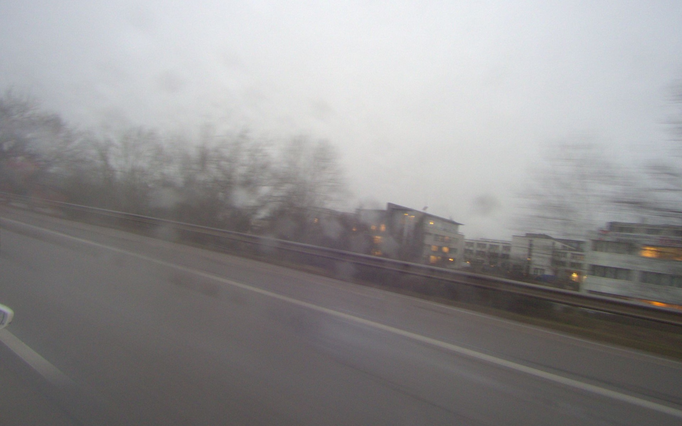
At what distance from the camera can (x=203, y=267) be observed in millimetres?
8819

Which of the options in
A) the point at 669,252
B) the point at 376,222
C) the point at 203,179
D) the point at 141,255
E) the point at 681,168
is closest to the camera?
the point at 141,255

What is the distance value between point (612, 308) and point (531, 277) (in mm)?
4242

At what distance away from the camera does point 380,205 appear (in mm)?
36770

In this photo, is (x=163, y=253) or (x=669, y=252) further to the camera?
(x=669, y=252)

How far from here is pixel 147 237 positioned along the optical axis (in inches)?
573

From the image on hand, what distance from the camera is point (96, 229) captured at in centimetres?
1483

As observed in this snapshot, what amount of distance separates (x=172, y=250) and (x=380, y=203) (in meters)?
27.4

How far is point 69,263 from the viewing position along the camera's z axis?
7102 mm

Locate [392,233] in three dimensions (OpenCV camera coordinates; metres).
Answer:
(5.35, 1.13, 37.75)

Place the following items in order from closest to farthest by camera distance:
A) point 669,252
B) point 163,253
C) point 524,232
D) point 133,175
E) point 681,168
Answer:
point 163,253
point 524,232
point 681,168
point 669,252
point 133,175

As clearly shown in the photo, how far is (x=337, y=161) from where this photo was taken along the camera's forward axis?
2141 centimetres

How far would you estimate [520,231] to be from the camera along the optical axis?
12.5 metres

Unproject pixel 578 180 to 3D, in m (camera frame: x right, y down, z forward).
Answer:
(8.26, -1.41, 12.24)

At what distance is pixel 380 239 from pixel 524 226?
2197 centimetres

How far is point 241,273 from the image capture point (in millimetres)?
8685

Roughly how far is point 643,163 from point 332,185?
1345 centimetres

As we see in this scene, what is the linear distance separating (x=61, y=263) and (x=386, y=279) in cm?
1166

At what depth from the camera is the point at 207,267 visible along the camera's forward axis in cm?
896

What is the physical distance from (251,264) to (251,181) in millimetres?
14272

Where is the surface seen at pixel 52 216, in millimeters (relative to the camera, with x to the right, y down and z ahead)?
(-16310, -355, 19688)

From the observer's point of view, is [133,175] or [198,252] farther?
[133,175]
